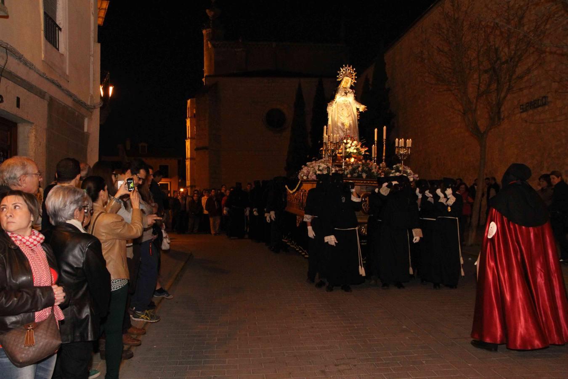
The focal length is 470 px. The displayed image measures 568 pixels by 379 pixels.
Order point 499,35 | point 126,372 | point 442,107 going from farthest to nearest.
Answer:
1. point 442,107
2. point 499,35
3. point 126,372

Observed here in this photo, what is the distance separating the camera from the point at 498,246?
5195 millimetres

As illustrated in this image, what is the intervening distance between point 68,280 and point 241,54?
127 feet

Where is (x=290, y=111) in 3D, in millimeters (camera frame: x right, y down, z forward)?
(513, -6137, 37000)

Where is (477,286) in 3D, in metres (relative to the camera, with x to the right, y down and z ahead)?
(2.18, 1.09, 5.32)

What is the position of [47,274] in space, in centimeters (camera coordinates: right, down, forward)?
(-143, 52, 285)

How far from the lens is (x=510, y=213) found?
5.15 meters

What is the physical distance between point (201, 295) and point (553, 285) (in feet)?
17.8

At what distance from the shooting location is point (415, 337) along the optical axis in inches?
223

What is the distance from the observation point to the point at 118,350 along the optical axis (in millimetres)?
4137

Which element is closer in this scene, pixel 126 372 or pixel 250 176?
pixel 126 372

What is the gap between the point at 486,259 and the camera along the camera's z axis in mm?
5262

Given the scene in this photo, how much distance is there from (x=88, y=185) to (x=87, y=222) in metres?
0.76

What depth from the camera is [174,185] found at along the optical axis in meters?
62.8

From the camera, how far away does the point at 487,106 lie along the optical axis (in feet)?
52.3

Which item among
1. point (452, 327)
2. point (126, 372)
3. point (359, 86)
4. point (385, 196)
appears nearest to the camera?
point (126, 372)

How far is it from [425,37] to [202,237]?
525 inches

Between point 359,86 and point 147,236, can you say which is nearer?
point 147,236

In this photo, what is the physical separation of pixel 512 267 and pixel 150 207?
4.36 m

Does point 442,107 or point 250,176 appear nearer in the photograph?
point 442,107

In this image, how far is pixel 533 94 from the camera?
15.1 metres

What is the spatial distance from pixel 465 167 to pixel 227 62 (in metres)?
25.6

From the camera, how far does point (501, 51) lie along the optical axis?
13844mm
